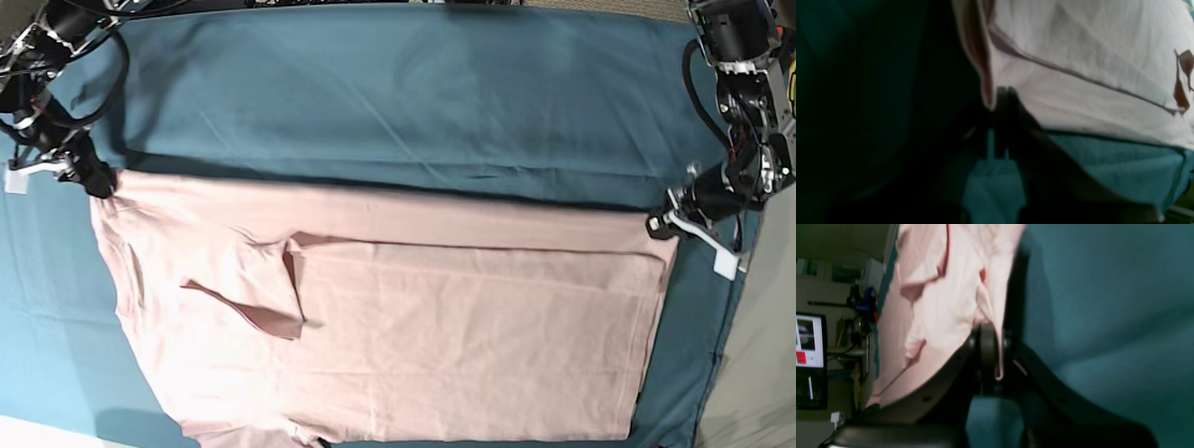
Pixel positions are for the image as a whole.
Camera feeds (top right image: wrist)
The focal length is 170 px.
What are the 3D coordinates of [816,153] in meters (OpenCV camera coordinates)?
(-0.094, 0.020, 0.085)

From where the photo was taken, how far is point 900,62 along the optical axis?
0.328 feet

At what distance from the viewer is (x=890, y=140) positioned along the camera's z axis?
0.10 meters

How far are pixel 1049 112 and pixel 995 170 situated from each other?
0.07 m

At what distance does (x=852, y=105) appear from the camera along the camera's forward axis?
9.1cm

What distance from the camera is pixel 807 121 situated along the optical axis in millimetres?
82

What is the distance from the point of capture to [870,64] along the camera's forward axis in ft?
0.31

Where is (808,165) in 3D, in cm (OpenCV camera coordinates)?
(-9.7, 2.7, 8.4)

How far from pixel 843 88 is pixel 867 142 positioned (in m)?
0.03

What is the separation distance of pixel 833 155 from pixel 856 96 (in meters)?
0.03

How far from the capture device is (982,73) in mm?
119

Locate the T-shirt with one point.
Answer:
[1075, 62]

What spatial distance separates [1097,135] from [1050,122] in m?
0.09

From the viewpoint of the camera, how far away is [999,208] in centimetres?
14.4

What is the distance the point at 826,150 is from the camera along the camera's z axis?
87mm

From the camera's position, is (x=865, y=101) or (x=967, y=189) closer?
(x=865, y=101)

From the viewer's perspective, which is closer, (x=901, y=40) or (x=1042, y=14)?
(x=901, y=40)

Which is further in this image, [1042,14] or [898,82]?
[1042,14]
